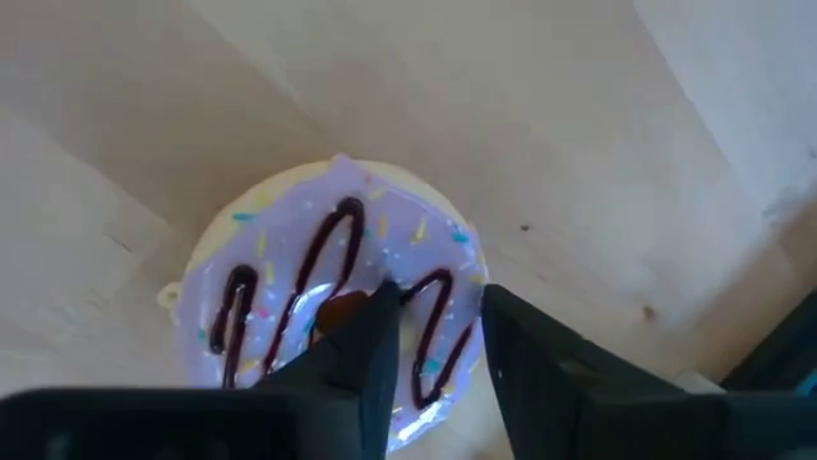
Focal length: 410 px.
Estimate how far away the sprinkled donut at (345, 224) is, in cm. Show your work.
Real size ≈ 6.6 cm
Edge pixels: (199, 243), (481, 338)
Size in pixels = √((481 − 199)² + (338 − 243)²) = 298 px
Distance = focal length × real size / size in pixels = 410 × 6.6 / 298 = 9.1 cm
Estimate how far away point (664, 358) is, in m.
0.164
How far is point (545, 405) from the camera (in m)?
0.073
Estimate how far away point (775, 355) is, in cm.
17.1
